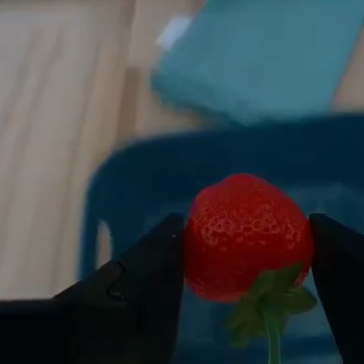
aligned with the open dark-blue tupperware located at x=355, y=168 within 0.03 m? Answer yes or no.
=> no
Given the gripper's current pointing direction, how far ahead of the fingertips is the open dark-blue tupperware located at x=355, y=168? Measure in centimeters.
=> 9.0 cm
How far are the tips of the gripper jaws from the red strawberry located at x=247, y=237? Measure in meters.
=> 0.017 m
